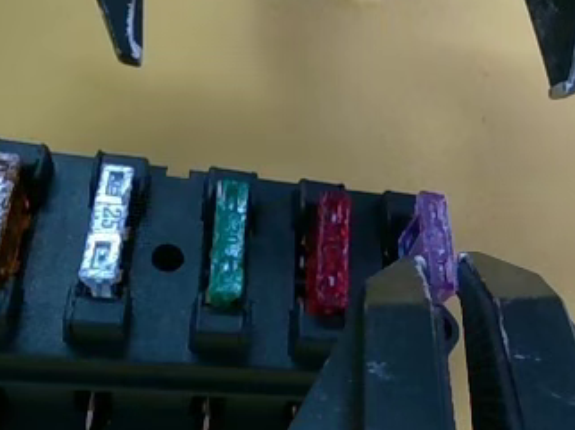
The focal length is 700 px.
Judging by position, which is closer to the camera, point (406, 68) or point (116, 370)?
point (116, 370)

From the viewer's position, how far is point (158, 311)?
0.110 m

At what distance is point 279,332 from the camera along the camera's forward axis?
0.111m

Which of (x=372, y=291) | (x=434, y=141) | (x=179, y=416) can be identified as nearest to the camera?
(x=372, y=291)

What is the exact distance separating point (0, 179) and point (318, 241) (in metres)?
0.049

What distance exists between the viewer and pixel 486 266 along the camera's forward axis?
0.318 ft

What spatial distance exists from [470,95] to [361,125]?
1.31 inches

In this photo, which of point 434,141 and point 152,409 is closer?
point 152,409

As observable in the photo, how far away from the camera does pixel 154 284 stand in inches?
4.42

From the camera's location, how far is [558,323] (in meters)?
0.073

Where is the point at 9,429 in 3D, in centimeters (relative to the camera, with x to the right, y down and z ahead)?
(-4.3, 3.4, 11.7)

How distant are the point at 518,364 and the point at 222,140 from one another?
4.01 inches

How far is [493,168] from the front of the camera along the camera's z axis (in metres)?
0.168

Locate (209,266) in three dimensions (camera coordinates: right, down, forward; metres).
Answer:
(-0.012, 0.008, 0.112)

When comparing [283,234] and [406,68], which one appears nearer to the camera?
[283,234]

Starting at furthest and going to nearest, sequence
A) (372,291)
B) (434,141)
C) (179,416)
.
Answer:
1. (434,141)
2. (179,416)
3. (372,291)

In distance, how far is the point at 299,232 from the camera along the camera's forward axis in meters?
0.121

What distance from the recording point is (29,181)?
0.116m

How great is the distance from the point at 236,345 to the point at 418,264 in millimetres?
29

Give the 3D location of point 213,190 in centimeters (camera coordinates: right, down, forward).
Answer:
(-1.2, -0.4, 11.9)

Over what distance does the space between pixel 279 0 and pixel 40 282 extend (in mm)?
103

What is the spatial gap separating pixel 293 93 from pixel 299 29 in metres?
0.021

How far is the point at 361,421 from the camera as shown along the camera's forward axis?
0.064m
